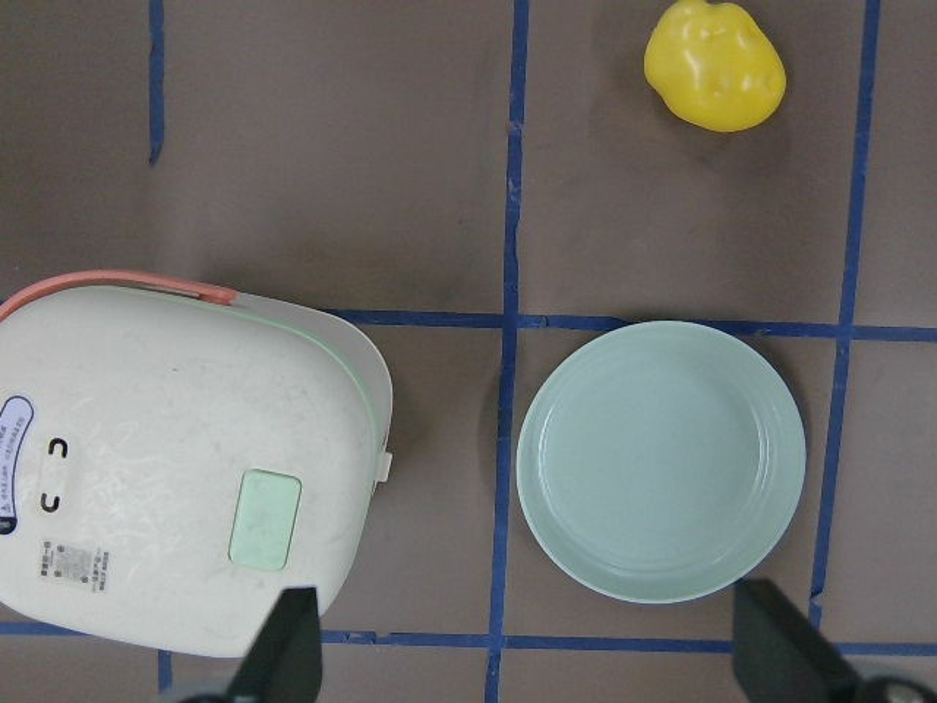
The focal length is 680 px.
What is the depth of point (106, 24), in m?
0.45
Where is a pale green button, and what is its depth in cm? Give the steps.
Position in the image: (268, 501)
Edge pixels: (255, 567), (273, 473)
Apparent span = √((273 − 255)² + (567 − 473)²) = 96 px
Physical span ≈ 4.5 cm
Distance from the camera = focal length × physical span / apparent span = 680 × 4.5 / 96 = 31.9 cm
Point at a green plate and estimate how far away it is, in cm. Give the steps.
Position in the image: (662, 453)
Edge pixels: (517, 462), (804, 462)
Apparent span = 804 − 517 = 287 px
Physical span ≈ 20.5 cm
Distance from the camera = focal length × physical span / apparent span = 680 × 20.5 / 287 = 48.6 cm
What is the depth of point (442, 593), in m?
0.50
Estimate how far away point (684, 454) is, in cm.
48.7
